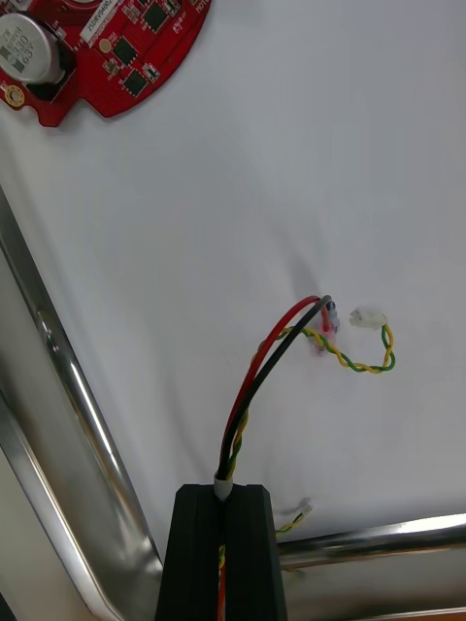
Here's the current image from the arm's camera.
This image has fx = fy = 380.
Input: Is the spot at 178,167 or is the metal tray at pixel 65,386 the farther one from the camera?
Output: The metal tray at pixel 65,386
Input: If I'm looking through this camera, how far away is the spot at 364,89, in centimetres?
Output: 12.0 cm
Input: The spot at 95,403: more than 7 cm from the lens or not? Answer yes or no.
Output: Yes
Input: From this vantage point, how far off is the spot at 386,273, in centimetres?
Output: 13.7 cm
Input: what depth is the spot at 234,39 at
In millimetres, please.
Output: 119 mm
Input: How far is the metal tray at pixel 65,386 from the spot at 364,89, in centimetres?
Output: 15.3 cm
